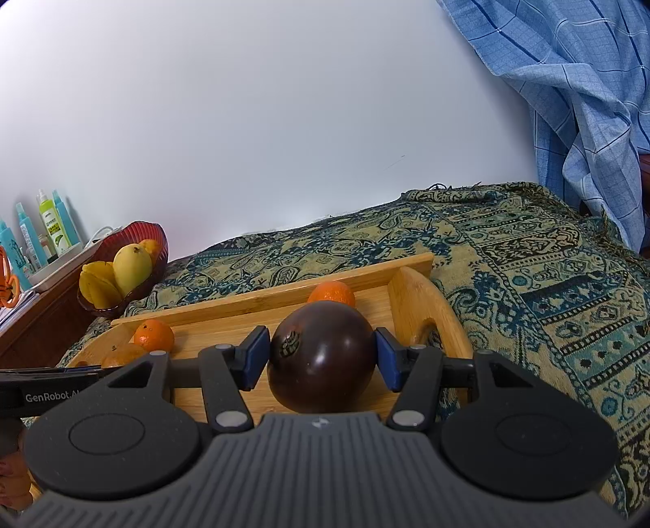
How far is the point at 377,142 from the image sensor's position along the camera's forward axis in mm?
537

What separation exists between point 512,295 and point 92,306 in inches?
23.60

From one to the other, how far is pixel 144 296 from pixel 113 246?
20.7cm

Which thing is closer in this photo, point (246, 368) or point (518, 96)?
point (246, 368)

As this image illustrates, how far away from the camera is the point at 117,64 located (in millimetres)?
479

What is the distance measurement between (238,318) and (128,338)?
0.158m

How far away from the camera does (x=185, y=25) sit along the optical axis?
0.444 m

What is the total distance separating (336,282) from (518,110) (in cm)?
56.5

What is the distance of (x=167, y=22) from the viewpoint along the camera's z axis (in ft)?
1.437

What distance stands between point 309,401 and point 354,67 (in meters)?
0.553

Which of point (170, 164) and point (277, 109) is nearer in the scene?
point (277, 109)

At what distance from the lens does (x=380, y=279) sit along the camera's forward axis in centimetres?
24.5

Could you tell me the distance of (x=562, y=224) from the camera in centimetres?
25.8

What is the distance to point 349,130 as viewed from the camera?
53.2cm

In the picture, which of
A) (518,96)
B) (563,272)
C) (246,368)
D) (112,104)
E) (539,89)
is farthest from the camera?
(112,104)

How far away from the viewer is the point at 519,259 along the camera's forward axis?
23.1 cm

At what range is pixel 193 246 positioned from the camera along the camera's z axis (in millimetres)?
673

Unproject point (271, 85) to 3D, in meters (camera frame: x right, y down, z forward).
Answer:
(-0.097, -0.332, 0.504)

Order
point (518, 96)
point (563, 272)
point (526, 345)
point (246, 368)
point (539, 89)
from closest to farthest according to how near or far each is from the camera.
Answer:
1. point (246, 368)
2. point (526, 345)
3. point (563, 272)
4. point (539, 89)
5. point (518, 96)

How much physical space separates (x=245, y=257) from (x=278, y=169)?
213 millimetres

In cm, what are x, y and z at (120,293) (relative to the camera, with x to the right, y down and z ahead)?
(-33.6, 5.7, 42.1)

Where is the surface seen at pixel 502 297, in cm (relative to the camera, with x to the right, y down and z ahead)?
(13.6, 2.9, 19.8)

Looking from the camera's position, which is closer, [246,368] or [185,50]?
[246,368]
